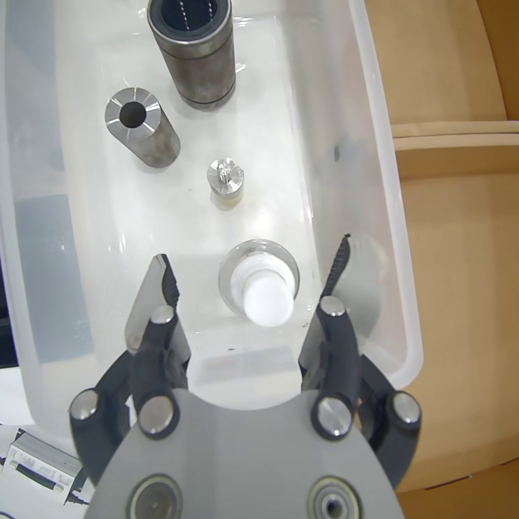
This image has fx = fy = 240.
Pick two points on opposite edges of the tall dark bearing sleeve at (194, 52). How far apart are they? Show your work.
Actual span ≈ 4.8 cm
Opposite edges: (162, 54), (234, 50)
Apparent span = √((234 − 162)² + (54 − 50)²) = 72 px
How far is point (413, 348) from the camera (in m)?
0.114
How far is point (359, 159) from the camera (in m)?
0.130
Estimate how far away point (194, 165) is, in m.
0.205
